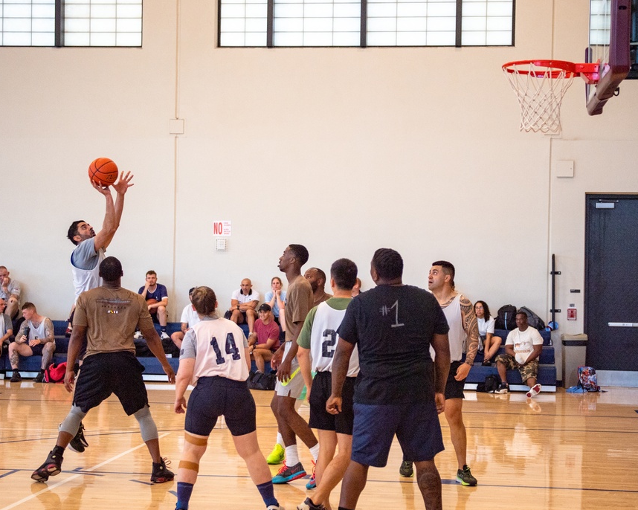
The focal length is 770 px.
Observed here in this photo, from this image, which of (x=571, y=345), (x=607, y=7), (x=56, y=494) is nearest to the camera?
(x=56, y=494)

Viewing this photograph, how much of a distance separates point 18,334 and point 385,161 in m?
6.82

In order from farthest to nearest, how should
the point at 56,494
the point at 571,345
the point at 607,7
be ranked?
the point at 571,345, the point at 607,7, the point at 56,494

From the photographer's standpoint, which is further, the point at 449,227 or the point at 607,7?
the point at 449,227

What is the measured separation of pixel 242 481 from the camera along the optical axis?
236 inches

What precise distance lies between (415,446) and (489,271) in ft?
30.4

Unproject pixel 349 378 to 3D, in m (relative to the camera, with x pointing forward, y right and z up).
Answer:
(4.74, 0.19, -0.77)

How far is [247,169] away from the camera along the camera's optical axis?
1357cm

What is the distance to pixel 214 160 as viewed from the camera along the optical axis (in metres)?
13.6

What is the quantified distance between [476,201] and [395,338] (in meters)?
9.35

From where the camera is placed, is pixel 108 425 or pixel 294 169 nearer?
pixel 108 425

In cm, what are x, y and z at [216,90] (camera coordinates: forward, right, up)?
(1364, -182, 290)

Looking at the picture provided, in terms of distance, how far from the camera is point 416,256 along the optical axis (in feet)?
43.5

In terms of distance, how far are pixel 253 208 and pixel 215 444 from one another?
6.65m

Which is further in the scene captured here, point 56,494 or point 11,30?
point 11,30

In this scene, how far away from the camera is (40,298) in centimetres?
1382

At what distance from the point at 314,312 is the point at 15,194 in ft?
34.6

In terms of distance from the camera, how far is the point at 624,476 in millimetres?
6239

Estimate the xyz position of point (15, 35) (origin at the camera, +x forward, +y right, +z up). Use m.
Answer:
(14.04, -5.48, 3.97)

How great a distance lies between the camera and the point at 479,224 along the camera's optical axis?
13144mm

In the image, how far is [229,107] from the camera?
13.6m

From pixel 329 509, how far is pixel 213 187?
9496 mm

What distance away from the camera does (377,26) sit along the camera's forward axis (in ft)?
44.2
